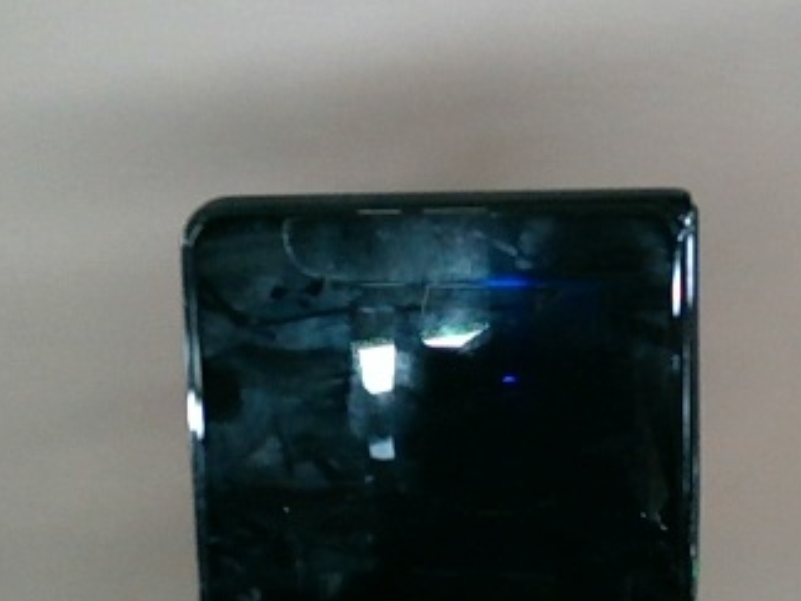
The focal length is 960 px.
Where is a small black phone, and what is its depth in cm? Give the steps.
Position in the image: (444, 383)
Endpoints: (200, 545), (693, 545)
Size in the image = 693 - 200 = 493 px
Real size ≈ 7.4 cm
Distance from the camera = focal length × real size / size in the image = 960 × 7.4 / 493 = 14.4 cm
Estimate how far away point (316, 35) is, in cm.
27.8
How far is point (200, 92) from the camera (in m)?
0.280
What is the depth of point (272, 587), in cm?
14.5
